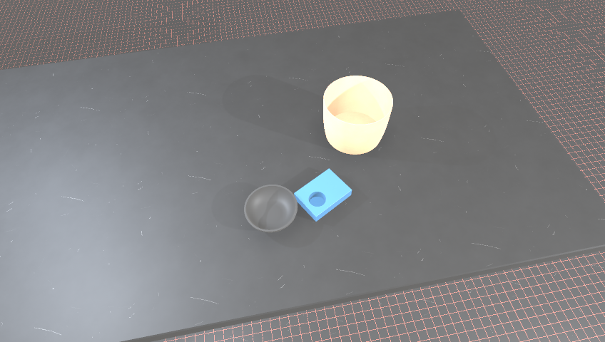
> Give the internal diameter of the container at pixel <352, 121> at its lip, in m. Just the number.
0.125
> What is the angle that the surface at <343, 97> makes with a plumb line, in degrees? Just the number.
4
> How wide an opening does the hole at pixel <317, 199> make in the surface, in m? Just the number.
0.031
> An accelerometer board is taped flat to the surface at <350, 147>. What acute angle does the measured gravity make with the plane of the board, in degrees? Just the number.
7
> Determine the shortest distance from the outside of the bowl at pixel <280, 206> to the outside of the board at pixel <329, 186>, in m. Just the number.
0.007
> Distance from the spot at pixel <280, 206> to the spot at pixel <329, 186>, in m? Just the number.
0.096
